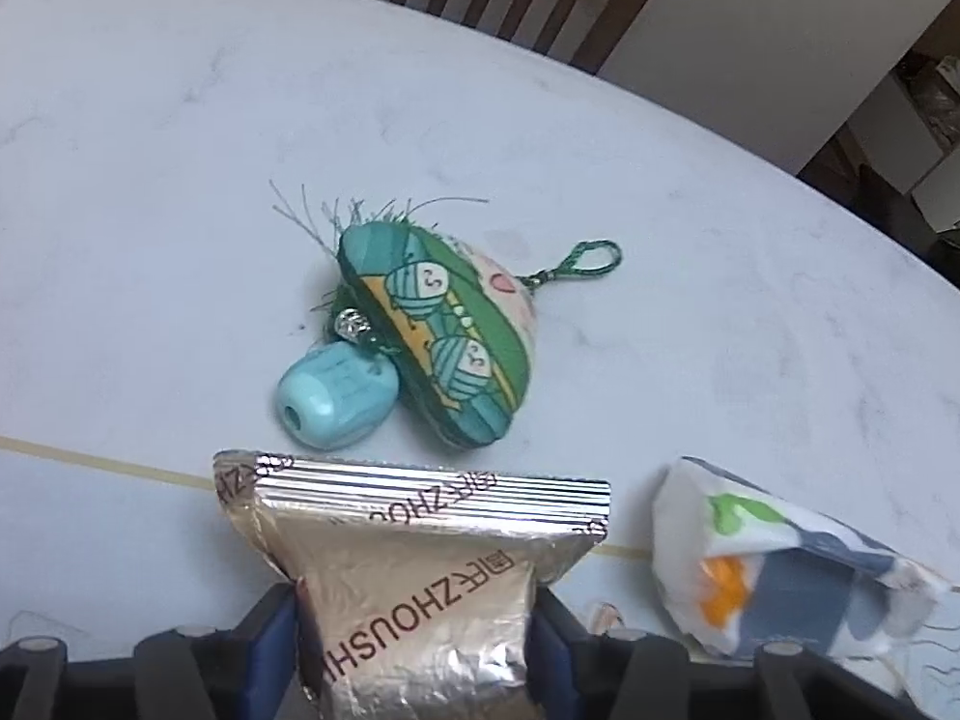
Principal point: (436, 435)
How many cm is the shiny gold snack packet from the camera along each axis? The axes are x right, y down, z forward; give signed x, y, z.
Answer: (0.1, 3.3, 13.7)
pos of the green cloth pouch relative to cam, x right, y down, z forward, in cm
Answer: (0.8, -2.9, 21.2)
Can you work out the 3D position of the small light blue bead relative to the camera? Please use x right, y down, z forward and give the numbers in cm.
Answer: (-2.3, -0.7, 20.9)
